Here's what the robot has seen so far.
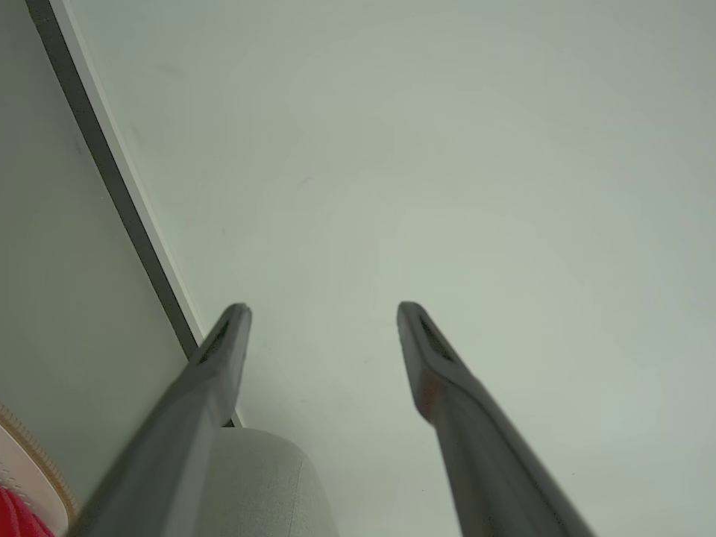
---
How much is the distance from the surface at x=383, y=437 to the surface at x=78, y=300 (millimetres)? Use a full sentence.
The straight-line distance between the surface at x=383, y=437 and the surface at x=78, y=300 is 765 mm.

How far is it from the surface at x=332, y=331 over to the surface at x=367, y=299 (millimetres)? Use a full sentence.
A straight line from the surface at x=332, y=331 to the surface at x=367, y=299 would be 111 mm long.

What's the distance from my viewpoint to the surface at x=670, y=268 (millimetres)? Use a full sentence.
The distance between the camera and the surface at x=670, y=268 comes out to 715 mm.

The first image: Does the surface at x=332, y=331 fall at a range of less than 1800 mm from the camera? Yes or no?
yes

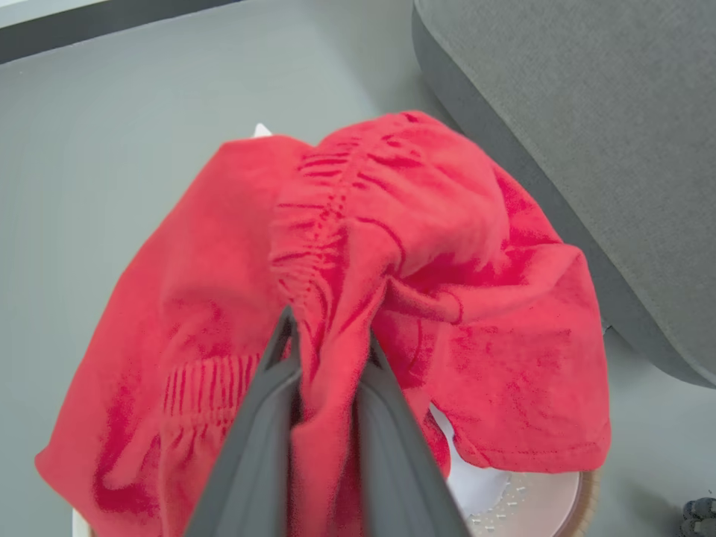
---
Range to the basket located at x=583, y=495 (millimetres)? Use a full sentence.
Along the camera's viewing axis, the basket located at x=583, y=495 is 236 mm out.

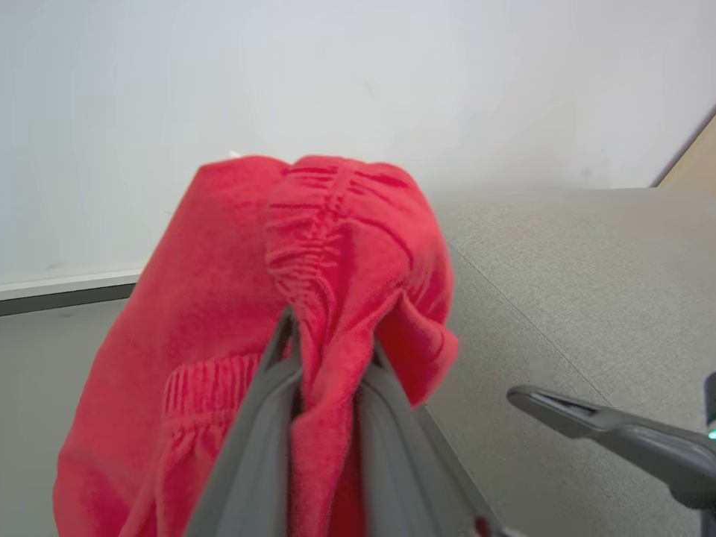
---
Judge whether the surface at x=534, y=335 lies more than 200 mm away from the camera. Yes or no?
yes

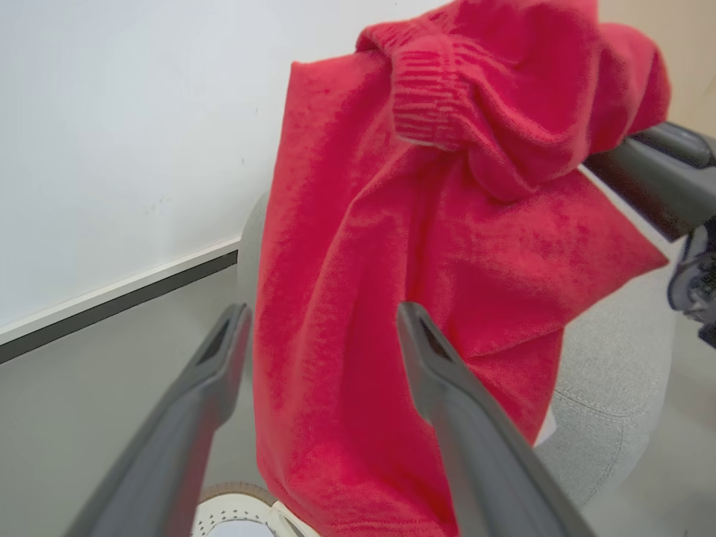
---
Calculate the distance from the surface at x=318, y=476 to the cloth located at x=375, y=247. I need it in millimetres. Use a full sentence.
The distance of the surface at x=318, y=476 from the cloth located at x=375, y=247 is about 90 mm.

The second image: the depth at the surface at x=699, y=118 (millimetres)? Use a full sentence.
The estimated depth of the surface at x=699, y=118 from the camera is 276 mm.

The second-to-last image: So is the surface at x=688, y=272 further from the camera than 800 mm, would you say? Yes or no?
no

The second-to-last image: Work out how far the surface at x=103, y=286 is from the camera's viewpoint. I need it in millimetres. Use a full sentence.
Looking through the camera, the surface at x=103, y=286 is about 650 mm away.

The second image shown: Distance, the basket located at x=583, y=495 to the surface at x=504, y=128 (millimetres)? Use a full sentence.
distance from the basket located at x=583, y=495 to the surface at x=504, y=128 is roughly 335 mm

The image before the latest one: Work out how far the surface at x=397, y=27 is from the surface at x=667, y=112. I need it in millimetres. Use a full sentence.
In the real scene, the surface at x=397, y=27 and the surface at x=667, y=112 are separated by 1069 mm, point to point.

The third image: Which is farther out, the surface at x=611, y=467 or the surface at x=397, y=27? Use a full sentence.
Of the surface at x=611, y=467 and the surface at x=397, y=27, the more remote from the camera is the surface at x=397, y=27.

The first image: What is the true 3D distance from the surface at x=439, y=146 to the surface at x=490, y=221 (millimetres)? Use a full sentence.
Measured in 3D, the distance from the surface at x=439, y=146 to the surface at x=490, y=221 is 164 mm.

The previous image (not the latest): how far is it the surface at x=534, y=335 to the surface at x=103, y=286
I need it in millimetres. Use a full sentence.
The vector from the surface at x=534, y=335 to the surface at x=103, y=286 has a length of 729 mm.

